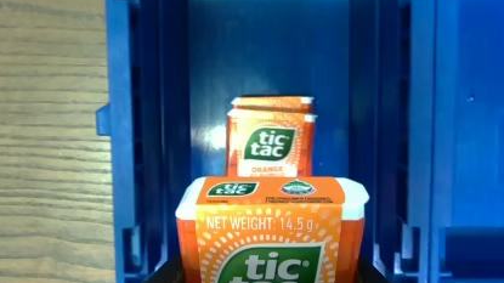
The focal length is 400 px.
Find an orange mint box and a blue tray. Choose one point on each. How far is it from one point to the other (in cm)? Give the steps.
Orange mint box: at (269, 227), depth ≈ 7.5 cm
Blue tray: at (496, 122), depth ≈ 19.5 cm
Difference across the image ≈ 11.7 cm
Depth difference = 19.5 - 7.5 = 12.0 cm
Distance = sqrt(difference across the image^2 + depth difference^2) = sqrt(11.7^2 + 12.0^2) = 16.8 cm
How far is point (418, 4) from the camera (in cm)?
11.4
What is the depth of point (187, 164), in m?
0.191
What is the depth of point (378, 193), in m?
0.151
